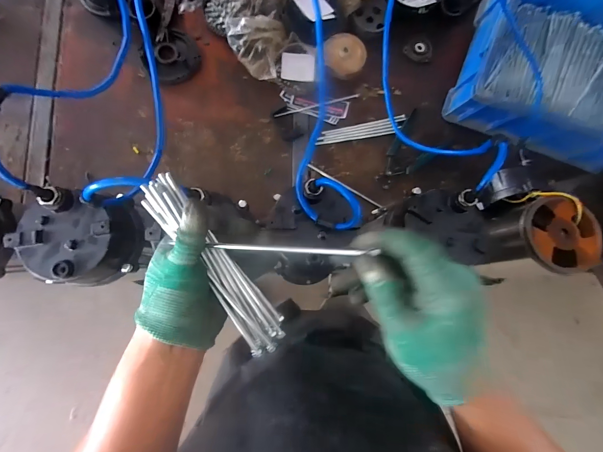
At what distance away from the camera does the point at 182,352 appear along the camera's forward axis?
10.84 inches

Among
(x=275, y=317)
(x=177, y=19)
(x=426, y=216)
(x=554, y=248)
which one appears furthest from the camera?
(x=177, y=19)

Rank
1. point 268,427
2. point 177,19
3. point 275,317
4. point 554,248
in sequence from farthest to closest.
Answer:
point 177,19 > point 554,248 > point 275,317 > point 268,427

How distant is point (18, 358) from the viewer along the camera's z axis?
1.313 metres

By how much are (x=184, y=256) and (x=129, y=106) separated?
0.533 meters

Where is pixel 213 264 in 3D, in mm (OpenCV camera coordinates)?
(-86, 38, 291)

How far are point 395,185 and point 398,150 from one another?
0.075m

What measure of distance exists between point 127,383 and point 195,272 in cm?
11.1

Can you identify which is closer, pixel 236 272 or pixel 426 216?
pixel 236 272

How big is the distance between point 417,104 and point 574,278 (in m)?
1.392

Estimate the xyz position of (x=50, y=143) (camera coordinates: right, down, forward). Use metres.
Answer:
(-0.499, -0.164, 0.596)

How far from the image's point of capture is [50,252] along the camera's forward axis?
34.6cm

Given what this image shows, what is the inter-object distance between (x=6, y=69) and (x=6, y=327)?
1.227 m

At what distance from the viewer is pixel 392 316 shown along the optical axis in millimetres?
225

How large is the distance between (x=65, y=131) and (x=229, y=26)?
39.2 cm

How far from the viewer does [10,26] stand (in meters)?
0.622

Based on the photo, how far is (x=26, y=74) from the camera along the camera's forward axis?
646mm

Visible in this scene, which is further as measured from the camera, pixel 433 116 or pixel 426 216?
pixel 433 116

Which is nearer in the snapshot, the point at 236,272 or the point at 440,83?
the point at 236,272

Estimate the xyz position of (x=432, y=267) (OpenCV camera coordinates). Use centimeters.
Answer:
(9.2, 2.9, 21.1)

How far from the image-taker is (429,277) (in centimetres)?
21.2

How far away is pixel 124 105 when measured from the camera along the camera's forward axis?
62.5 cm

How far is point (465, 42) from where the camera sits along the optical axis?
2.203ft
